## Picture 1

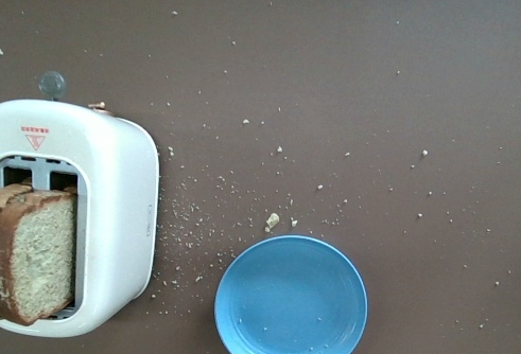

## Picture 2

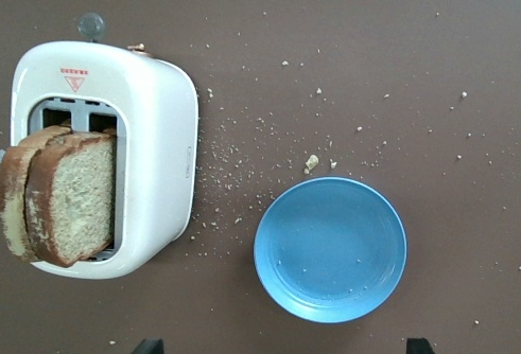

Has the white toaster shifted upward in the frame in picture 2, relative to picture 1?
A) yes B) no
A) yes
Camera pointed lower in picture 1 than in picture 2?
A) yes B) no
B) no
